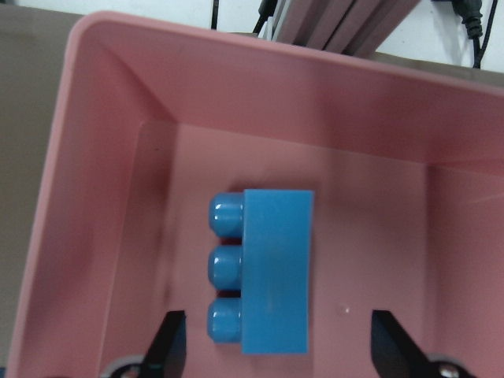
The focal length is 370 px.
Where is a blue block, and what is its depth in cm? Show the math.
Location: (266, 267)
Edges: (258, 353), (261, 190)
Apparent span = √((261 - 258)² + (353 - 190)²) = 163 px
Physical span ≈ 9.4 cm
Depth = focal length × physical span / apparent span = 370 × 9.4 / 163 = 21.3 cm
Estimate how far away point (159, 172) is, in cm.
24.5
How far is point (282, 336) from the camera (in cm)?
20.9
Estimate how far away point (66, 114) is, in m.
0.141
